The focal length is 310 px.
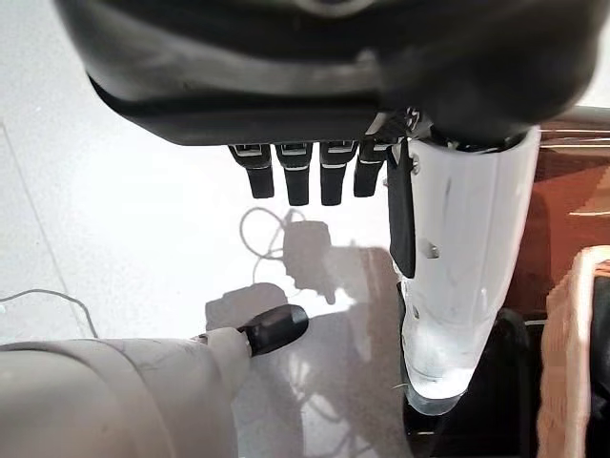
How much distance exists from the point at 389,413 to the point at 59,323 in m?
0.520

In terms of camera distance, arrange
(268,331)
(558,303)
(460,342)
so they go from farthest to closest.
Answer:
(268,331)
(558,303)
(460,342)

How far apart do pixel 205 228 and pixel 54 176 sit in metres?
0.264

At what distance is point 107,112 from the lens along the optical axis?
55.3cm

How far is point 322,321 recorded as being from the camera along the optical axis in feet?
1.636

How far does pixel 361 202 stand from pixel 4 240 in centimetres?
58.0

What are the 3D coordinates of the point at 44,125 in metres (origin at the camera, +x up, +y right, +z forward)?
(0.173, -0.472, 0.540)

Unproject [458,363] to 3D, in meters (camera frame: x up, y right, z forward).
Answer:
(-0.037, 0.039, 0.083)

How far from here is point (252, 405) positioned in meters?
0.466

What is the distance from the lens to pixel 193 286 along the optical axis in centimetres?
49.3

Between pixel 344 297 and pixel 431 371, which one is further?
pixel 344 297

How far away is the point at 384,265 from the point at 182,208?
0.356 meters

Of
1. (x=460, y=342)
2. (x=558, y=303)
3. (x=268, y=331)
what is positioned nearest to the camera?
(x=460, y=342)

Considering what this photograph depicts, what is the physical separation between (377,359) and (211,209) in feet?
1.205

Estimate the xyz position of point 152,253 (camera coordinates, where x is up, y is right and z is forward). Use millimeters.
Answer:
(-47, -259, 499)

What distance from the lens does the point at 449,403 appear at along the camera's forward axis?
9.5 centimetres

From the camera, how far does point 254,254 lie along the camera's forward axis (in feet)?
1.686

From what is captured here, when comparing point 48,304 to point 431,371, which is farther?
point 48,304

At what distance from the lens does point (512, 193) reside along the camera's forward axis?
60mm

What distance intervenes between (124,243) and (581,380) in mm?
563

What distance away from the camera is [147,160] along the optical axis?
21.06 inches

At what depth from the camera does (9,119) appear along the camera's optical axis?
1.774 feet

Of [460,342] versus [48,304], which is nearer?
[460,342]
